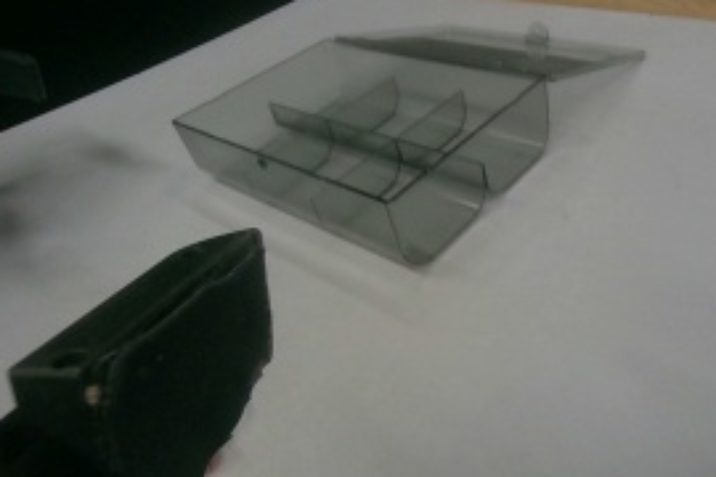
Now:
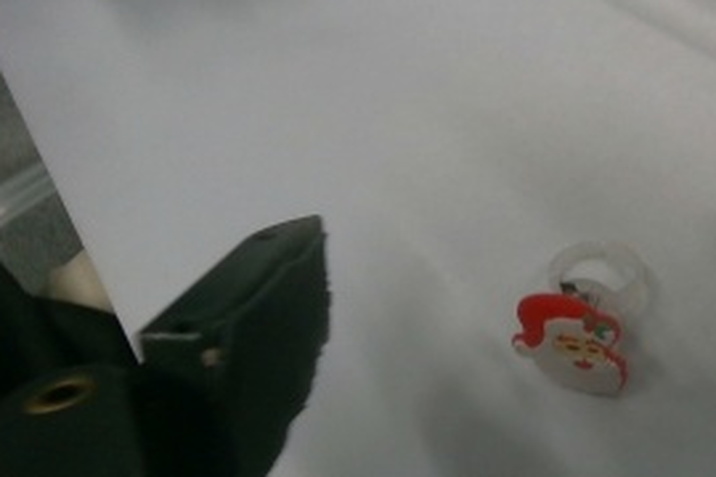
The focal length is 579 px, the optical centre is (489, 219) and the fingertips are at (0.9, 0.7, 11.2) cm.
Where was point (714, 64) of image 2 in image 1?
[320, 281]
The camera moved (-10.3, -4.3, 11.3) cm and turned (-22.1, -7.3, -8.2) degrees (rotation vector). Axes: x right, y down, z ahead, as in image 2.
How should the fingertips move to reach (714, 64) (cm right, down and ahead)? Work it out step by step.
Same point in image 1: (320, 281)
Lens distortion: small
With the camera's turn undone = (320, 281) rotated by (22.1, 7.3, 8.2) degrees = (402, 35)
Parallax in x = 402 − 714 = -312 px
Pixels from centre = 402 − 489 = -87 px
Depth = (focal length × move right − pixels from centre × move ahead) / parallax = (579 × (-10.3) − (-87) × 11.3) / (-312) = (-5963.7 − (-983.1)) / (-312) = -4980.6 / (-312) = 16.0 cm
Right of the camera = (x − centre x) × depth / focal length = (714 − 489) × 16.0 / 579 = 6.2 cm
Down from the camera = (y − centre y) × depth / focal length = (64 − 219) × 16.0 / 579 = -4.3 cm
Offset = (right, down, depth) − fingertips = (6.2, -4.3, 16.0) − (0.9, 0.7, 11.2) = (5.3, -5.0, 4.8) cm
Between the fingers? no
